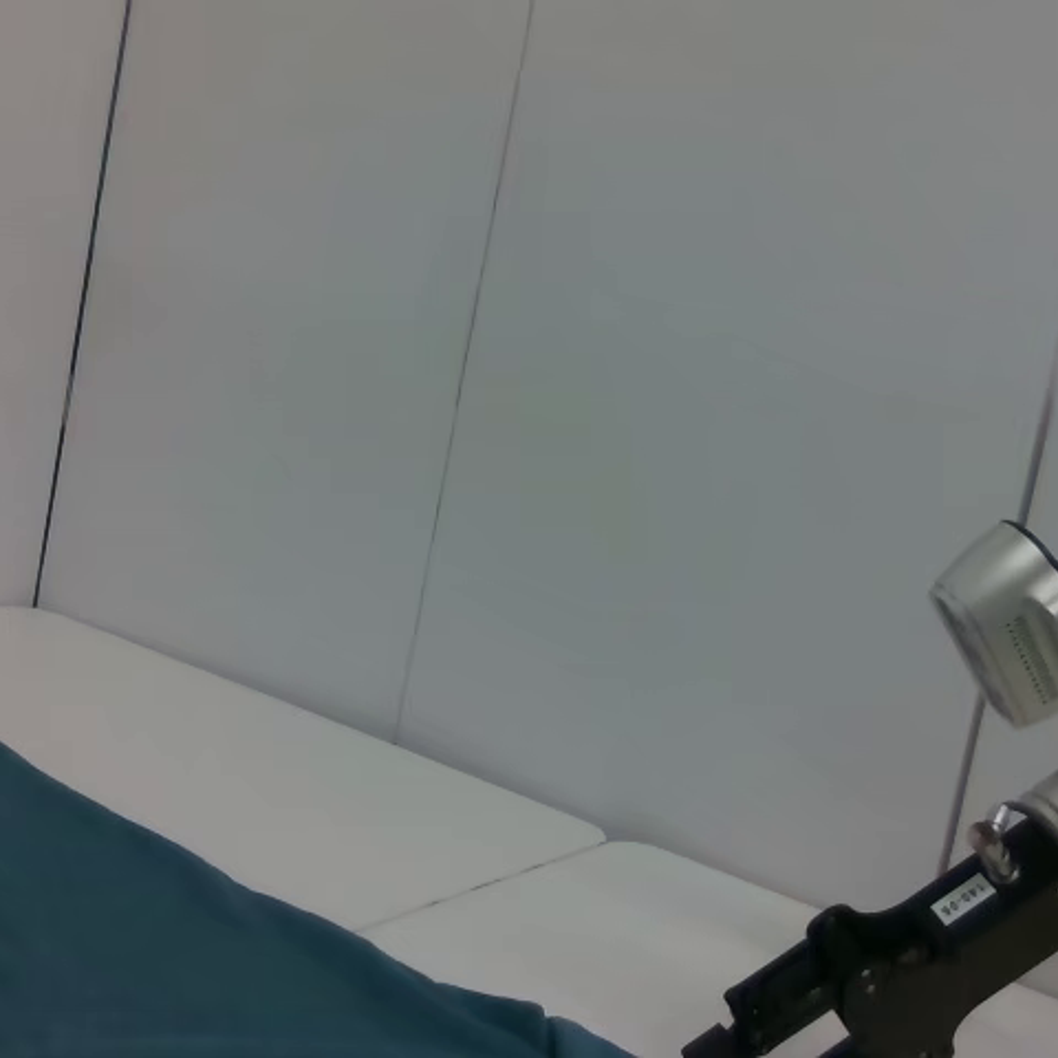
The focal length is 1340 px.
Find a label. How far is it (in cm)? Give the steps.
Location: (975, 891)
Endpoints: (939, 916), (988, 882)
Span in the image = sqrt((988 - 939)^2 + (916 - 882)^2) = 60 px
Physical span: about 2.1 cm
Distance from the camera = focal length * physical span / span in the image = 1340 * 2.1 / 60 = 46.9 cm
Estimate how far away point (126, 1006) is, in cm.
50.9
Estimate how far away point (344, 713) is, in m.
1.006
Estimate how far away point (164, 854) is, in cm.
65.3
